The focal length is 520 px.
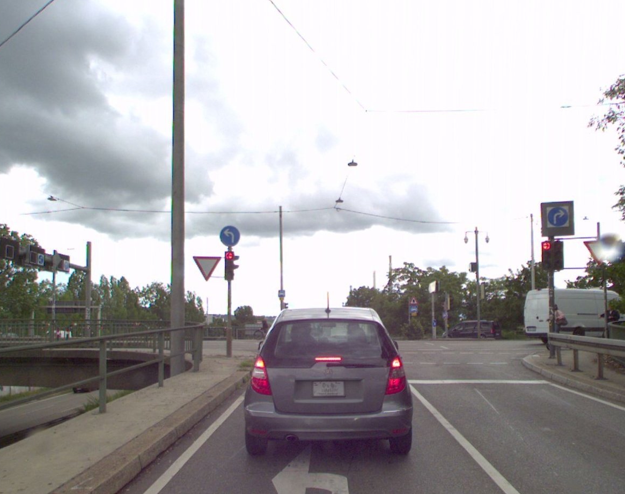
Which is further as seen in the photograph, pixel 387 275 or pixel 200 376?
pixel 387 275

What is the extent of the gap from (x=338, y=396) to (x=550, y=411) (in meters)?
4.20

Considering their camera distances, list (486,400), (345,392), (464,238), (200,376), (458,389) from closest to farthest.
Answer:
(345,392) → (486,400) → (458,389) → (200,376) → (464,238)

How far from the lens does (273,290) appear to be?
143ft

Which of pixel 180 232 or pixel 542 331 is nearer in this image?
pixel 180 232

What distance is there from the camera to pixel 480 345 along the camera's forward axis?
75.0 ft

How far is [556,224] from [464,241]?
14172 mm

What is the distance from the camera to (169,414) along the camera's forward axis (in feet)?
21.7

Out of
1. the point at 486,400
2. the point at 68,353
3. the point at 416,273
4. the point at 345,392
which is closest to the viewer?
the point at 345,392

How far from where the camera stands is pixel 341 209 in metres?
37.6

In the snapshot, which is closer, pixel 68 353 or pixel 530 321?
pixel 68 353

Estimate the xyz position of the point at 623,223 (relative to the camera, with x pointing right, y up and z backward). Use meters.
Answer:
(11.82, 0.82, -19.55)

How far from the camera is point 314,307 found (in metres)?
5.85

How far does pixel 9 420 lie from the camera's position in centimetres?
4334

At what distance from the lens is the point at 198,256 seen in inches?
607

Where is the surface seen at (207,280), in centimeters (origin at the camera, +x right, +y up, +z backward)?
(-304, -103, -1540)

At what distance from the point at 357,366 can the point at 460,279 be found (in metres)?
54.6

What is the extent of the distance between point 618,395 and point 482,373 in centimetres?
396

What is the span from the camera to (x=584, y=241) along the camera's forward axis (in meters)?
15.2

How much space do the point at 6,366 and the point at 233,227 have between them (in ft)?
31.9

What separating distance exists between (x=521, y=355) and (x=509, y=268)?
34.6m

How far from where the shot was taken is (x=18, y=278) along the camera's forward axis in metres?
78.7

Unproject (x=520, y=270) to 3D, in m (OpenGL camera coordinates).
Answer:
(20.42, -2.36, -50.14)
